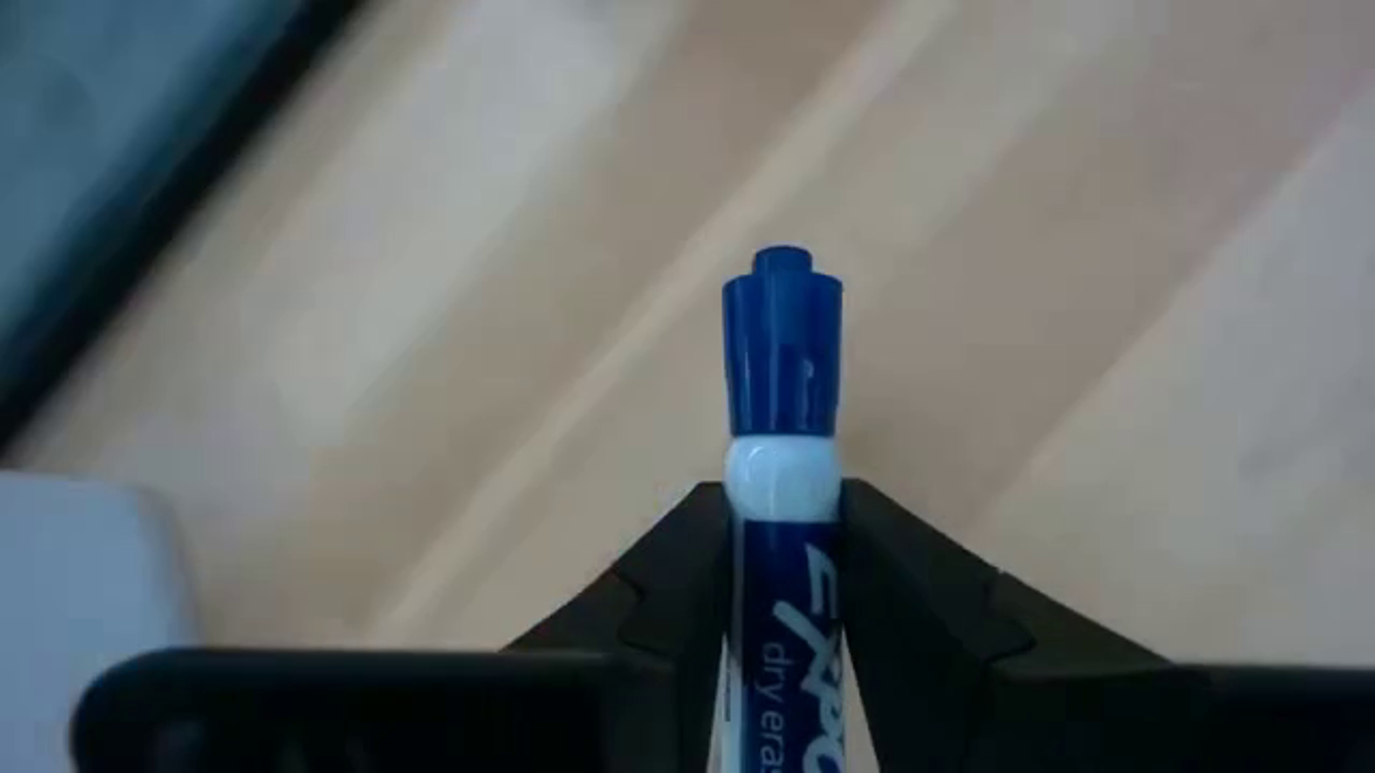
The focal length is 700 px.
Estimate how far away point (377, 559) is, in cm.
19.5
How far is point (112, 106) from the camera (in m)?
0.250
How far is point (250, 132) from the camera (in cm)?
24.4
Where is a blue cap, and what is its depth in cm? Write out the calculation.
Position in the image: (780, 301)
Opposite edges: (782, 245), (782, 432)
Apparent span = 432 − 245 = 187 px
Real span ≈ 2.7 cm
Depth = focal length × real span ÷ apparent span = 700 × 2.7 ÷ 187 = 10.1 cm
